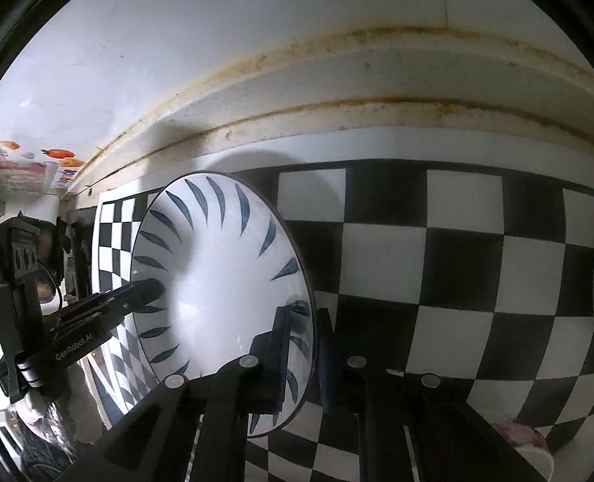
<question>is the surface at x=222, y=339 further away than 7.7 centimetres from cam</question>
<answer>yep</answer>
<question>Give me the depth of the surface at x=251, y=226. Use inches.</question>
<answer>5.4 inches</answer>
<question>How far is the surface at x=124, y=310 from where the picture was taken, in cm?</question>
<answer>15.4 centimetres</answer>
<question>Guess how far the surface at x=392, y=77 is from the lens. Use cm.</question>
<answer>9.1 centimetres</answer>
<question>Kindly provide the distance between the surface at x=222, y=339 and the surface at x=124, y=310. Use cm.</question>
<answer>9.0 centimetres</answer>
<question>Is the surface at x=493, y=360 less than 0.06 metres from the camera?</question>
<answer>nope</answer>
